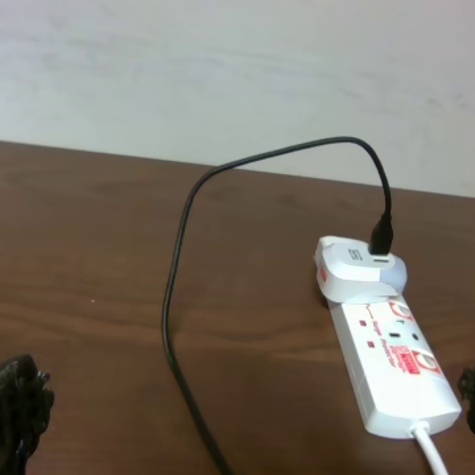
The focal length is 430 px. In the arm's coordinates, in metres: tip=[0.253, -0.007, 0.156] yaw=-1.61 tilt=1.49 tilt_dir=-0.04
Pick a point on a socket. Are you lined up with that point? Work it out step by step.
Socket: pixel (391, 363)
Going straight down, the gripper lands: below the picture
Gap right in the picture ≈ 0.112 m
Gap up in the picture ≈ 0.148 m
Picture right, in the arm's axes = (cos(yaw), sin(yaw)) = (cos(-1.61), sin(-1.61)) = (-0.039, -0.999)
Picture up, in the arm's axes = (-sin(yaw), cos(yaw)) = (0.999, -0.039)
Move = gap right × picture right + gap up × picture up = 0.112 × (-0.039, -0.999) + 0.148 × (0.999, -0.039) = (0.143, -0.118) m
Target = tip + move = (0.253, -0.007) + (0.143, -0.118) = (0.396, -0.125) m
Distance to move = √(0.143² + (-0.118)²) = 0.185 m
Lined up (within 0.02 m)? 0.185 ≥ 0.02, so no
